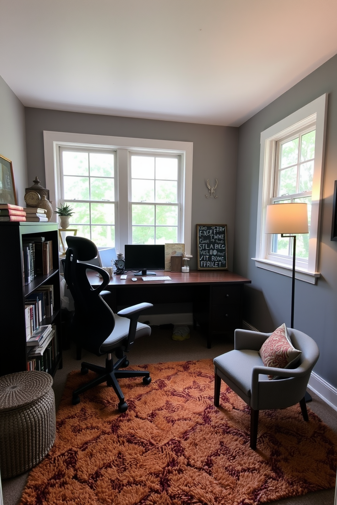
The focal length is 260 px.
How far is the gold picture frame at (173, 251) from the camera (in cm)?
333.2
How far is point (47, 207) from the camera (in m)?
2.26
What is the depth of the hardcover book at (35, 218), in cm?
181.9
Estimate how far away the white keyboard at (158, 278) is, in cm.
281.2
